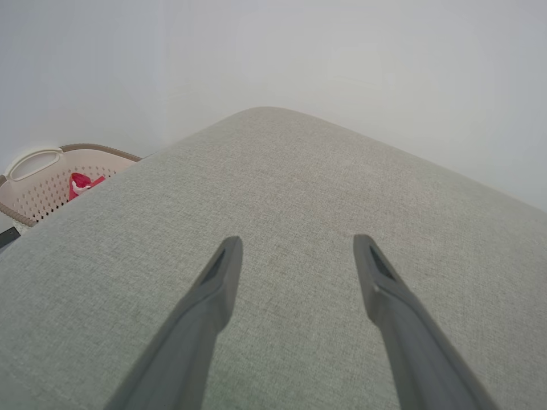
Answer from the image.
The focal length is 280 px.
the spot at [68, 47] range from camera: 53.4 cm
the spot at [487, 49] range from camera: 41.2 cm
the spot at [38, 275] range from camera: 19.6 cm
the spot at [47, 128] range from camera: 57.4 cm
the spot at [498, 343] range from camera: 20.0 cm
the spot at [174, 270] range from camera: 21.2 cm
